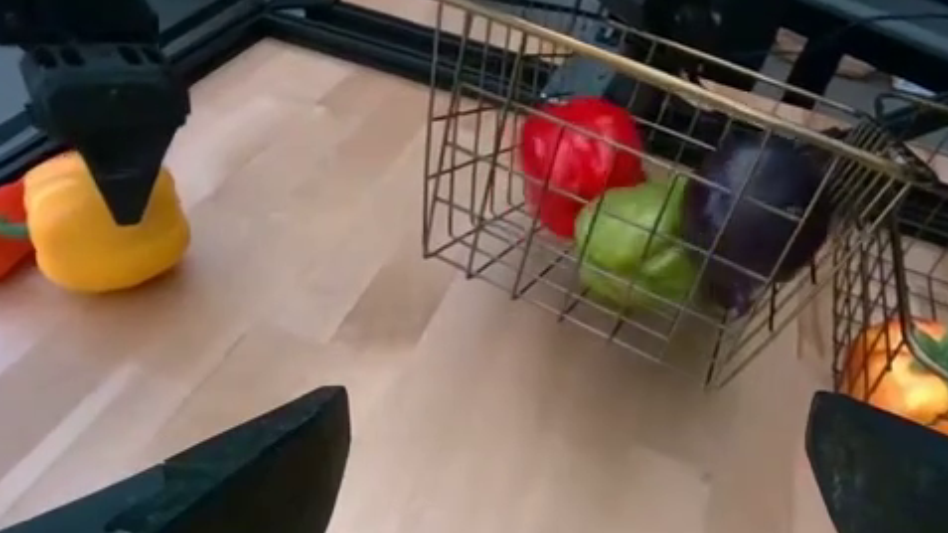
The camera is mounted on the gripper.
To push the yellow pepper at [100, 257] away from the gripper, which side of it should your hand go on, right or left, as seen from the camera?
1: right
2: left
1
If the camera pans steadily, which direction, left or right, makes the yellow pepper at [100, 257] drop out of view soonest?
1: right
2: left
1
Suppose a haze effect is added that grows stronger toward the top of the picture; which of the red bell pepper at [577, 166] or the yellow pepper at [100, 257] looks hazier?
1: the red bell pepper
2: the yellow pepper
1
